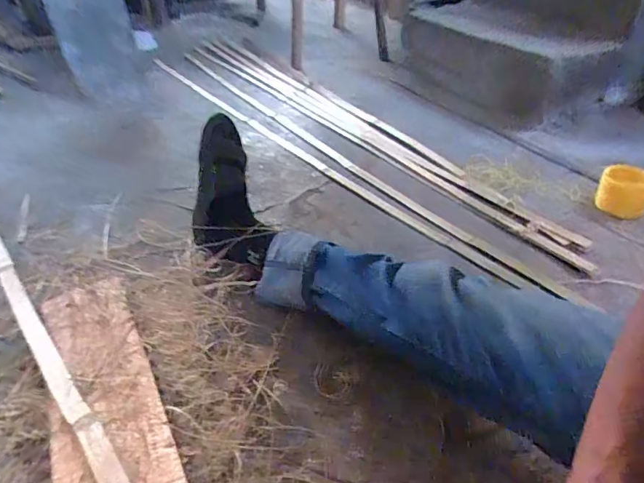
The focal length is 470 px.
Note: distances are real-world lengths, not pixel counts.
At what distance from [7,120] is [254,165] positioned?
77.8cm

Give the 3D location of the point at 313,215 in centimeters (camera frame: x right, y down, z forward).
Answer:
(-1.7, -5.6, 101.7)

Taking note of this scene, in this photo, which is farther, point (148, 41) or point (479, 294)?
point (148, 41)

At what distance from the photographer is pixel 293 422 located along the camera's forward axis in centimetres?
59.0

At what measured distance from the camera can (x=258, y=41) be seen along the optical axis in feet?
5.791

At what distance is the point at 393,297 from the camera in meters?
0.597

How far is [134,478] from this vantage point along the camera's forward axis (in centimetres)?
47.3

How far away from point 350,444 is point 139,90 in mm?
1280

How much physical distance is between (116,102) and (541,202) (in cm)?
115.8

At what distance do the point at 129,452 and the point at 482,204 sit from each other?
78.4 centimetres

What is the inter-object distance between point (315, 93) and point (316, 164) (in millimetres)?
482

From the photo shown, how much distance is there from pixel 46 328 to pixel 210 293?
223mm

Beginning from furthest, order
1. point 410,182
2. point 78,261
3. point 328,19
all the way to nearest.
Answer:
point 328,19
point 410,182
point 78,261

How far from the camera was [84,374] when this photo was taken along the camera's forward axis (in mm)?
599

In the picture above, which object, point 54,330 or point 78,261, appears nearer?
point 54,330

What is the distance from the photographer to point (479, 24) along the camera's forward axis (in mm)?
1185

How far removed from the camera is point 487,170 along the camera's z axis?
1083 millimetres

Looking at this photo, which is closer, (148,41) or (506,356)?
(506,356)

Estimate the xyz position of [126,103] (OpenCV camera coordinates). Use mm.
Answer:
(-548, -391, 1380)

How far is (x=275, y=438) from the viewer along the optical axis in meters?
0.571

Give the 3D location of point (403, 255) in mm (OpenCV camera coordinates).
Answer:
(155, 27, 874)

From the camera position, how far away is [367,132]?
1316 mm

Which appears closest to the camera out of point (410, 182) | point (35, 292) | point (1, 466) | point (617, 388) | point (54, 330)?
point (617, 388)
